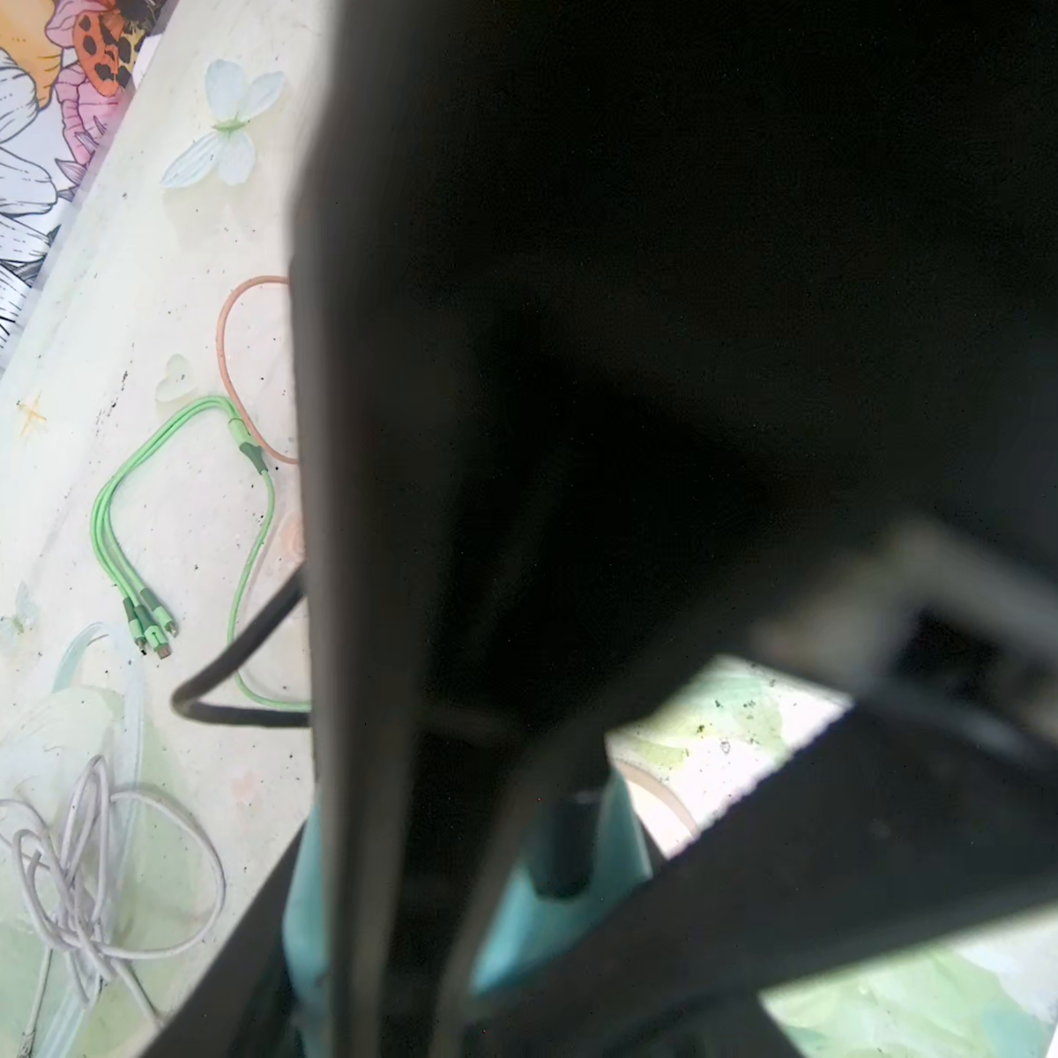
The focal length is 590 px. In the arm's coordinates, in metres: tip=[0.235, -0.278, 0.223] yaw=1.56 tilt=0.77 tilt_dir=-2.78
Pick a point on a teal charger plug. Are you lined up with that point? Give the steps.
Teal charger plug: at (622, 847)
Spot straight below the gripper: (610, 726)
Error right in the image ≈ 0.027 m
Error up in the image ≈ 0.008 m, ignoring height (the point only appears below the landing spot because of the viewpoint)
Image right, in the arm's axes = (cos(yaw), sin(yaw)) = (cos(1.56), sin(1.56)) = (0.011, 1.000)
Image up, in the arm's axes = (-sin(yaw), cos(yaw)) = (-1.000, 0.011)
Move = error right × image right + error up × image up = 0.027 × (0.011, 1.000) + 0.008 × (-1.000, 0.011) = (-0.008, 0.027) m
New position = tip + move = (0.235, -0.278) + (-0.008, 0.027) = (0.227, -0.251) m
Length of the move = √((-0.008)² + 0.027²) = 0.028 m
Lined up (within 0.02 m)? 0.028 ≥ 0.02, so no
